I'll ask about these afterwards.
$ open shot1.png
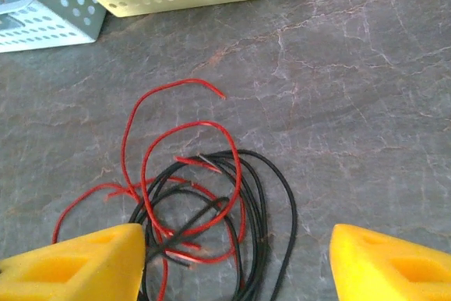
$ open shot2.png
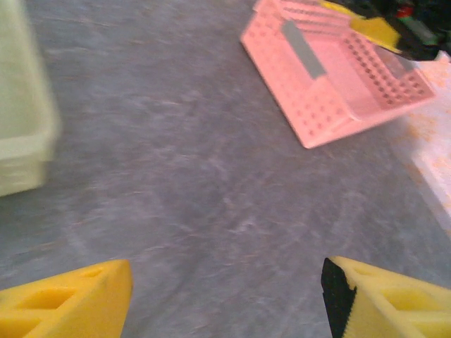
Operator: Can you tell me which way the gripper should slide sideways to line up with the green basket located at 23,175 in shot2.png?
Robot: Left.
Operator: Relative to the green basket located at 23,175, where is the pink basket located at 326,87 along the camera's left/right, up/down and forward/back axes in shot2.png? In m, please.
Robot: Right: 0.241 metres, up: 0.096 metres, forward: 0.138 metres.
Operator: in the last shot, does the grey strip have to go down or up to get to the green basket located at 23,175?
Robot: Down.
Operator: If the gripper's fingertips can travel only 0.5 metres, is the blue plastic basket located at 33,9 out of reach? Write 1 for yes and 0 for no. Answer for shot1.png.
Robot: 0
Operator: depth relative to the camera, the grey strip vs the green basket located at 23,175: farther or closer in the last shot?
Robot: Farther.
